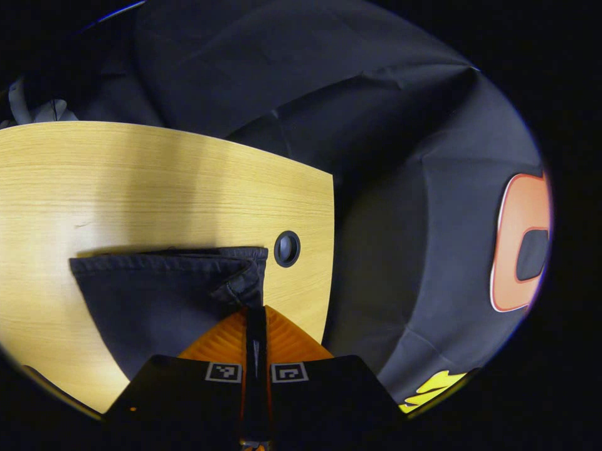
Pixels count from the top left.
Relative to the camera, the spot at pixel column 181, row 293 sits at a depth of 14.7 cm.
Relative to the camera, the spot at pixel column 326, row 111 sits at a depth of 43.0 cm.
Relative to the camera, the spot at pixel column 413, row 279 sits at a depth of 33.9 cm.
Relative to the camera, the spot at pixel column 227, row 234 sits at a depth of 22.0 cm.
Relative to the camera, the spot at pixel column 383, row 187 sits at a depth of 37.5 cm.
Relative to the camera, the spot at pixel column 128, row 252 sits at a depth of 13.1 cm.
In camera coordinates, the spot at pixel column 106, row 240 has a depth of 11.3 cm.
